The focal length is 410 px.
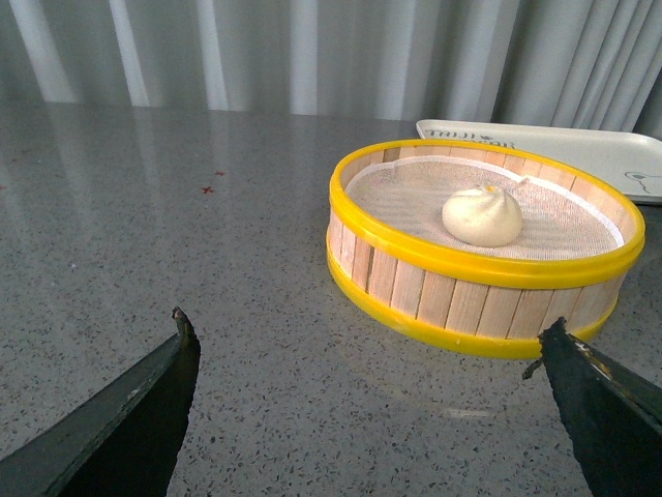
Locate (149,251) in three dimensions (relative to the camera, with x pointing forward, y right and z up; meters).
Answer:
(0.335, -0.147, 0.003)

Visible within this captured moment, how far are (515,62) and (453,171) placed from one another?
42.9 cm

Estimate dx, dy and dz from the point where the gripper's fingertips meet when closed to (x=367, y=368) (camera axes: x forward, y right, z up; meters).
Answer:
(0.137, 0.013, -0.044)

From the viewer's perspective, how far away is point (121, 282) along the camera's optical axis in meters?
0.298

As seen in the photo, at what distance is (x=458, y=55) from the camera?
689 mm

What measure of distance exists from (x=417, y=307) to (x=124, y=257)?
0.758ft

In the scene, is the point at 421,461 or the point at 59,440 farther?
the point at 421,461

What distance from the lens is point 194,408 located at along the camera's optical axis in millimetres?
211

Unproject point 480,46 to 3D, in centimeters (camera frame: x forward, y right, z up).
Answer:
(65.9, 24.2, 33.6)

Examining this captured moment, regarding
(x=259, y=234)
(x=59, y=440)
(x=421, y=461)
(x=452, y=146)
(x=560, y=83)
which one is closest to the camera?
(x=59, y=440)

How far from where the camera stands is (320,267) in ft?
1.067

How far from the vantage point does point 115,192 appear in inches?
16.87

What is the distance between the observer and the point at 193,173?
0.481m

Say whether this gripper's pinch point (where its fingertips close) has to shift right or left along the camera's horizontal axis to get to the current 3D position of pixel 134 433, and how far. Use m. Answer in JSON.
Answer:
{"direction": "left", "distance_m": 0.043}

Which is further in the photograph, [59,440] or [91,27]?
[91,27]

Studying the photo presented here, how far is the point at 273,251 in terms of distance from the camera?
342 mm

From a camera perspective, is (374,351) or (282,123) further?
(282,123)

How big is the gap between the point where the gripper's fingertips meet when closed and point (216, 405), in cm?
14.2

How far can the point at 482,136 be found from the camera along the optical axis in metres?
0.684

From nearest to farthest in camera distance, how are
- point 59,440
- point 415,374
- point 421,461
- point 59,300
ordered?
point 59,440
point 421,461
point 415,374
point 59,300

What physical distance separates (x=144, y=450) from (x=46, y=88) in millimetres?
867

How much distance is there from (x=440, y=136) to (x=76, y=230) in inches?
21.01

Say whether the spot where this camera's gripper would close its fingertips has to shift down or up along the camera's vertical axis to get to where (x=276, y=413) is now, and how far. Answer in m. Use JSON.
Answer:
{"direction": "down", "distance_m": 0.060}

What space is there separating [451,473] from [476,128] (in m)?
0.627

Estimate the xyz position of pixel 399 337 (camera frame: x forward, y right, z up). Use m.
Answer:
(0.262, 0.044, -0.052)

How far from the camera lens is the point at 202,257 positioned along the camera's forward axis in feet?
1.084

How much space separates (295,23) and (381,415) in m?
0.638
